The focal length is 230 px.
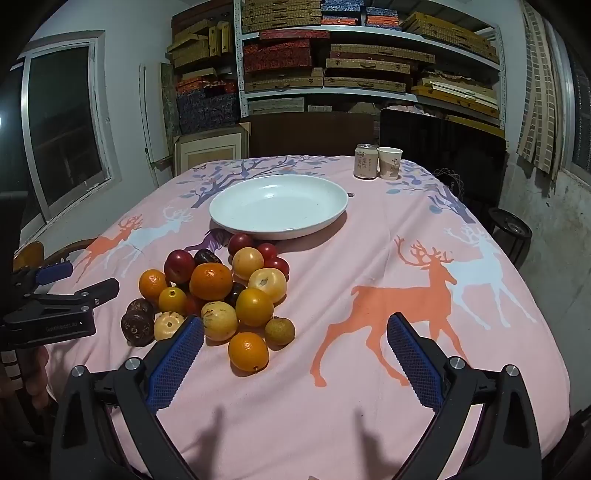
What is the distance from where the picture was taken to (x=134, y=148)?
3.798ft

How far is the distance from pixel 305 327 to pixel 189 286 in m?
0.14

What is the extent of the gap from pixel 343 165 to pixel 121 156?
1.42 metres

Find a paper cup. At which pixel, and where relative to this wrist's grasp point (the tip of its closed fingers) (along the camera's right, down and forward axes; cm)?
[389,162], offset (24.8, -27.7, 41.5)

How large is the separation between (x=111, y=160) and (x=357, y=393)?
166.9 centimetres

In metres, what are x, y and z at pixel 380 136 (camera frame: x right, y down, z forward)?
(0.508, -0.709, 1.199)

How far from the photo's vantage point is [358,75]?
3.586 ft

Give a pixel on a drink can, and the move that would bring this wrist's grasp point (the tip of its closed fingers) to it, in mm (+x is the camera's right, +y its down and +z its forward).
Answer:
[365, 161], offset (180, -274, 420)

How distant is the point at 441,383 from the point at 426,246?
0.32 metres

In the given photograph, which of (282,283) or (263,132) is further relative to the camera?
(263,132)

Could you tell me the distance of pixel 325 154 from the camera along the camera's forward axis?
1.40m

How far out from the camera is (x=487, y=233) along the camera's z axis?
323 millimetres

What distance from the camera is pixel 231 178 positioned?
607 millimetres

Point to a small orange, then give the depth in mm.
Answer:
(248, 350), 176 mm

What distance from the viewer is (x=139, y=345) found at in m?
0.19

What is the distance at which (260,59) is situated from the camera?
1.02m

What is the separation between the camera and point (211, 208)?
38.4 centimetres

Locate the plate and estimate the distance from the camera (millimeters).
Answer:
(279, 205), 447 millimeters

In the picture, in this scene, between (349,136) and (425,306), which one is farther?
(349,136)

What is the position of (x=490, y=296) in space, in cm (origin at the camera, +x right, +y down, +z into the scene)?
(25.9, 6.0, 21.9)

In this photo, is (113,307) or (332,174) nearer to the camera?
(113,307)
